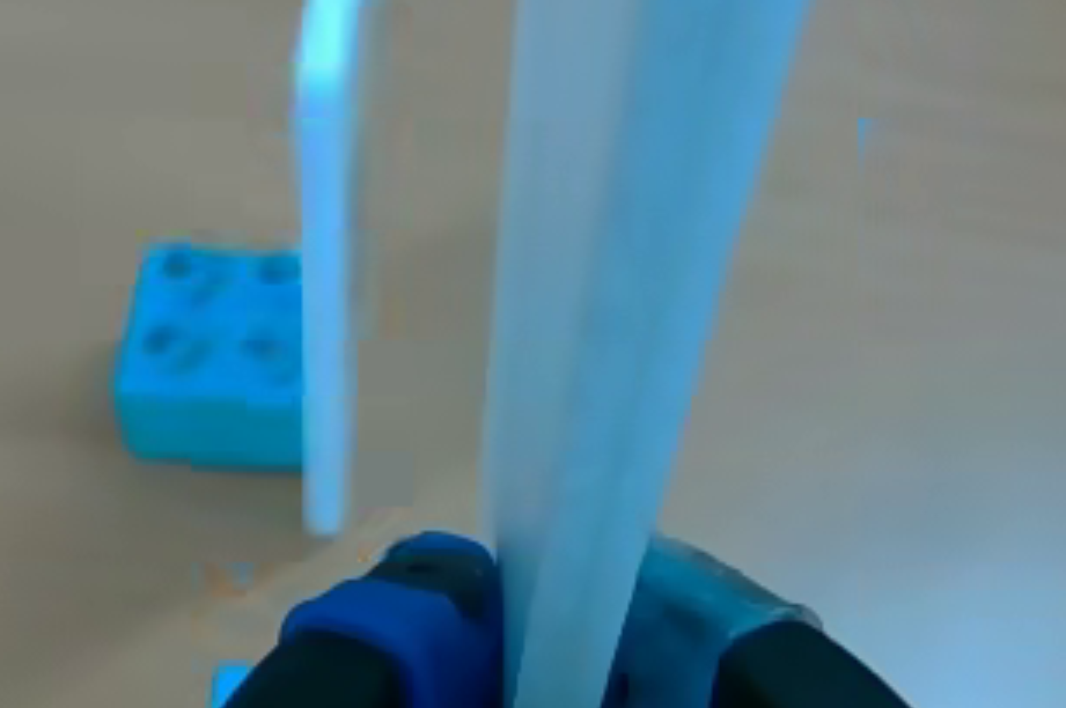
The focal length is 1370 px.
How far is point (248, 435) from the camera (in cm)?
21.8
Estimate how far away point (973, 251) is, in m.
0.27
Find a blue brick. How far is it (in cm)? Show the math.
Pixel: (210, 376)
Edges: (208, 248), (208, 463)
Size in pixels = 463 - 248 = 215 px
Actual size ≈ 3.5 cm
Depth = focal length · actual size / size in pixels = 1370 · 3.5 / 215 = 22.3 cm
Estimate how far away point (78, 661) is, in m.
0.20
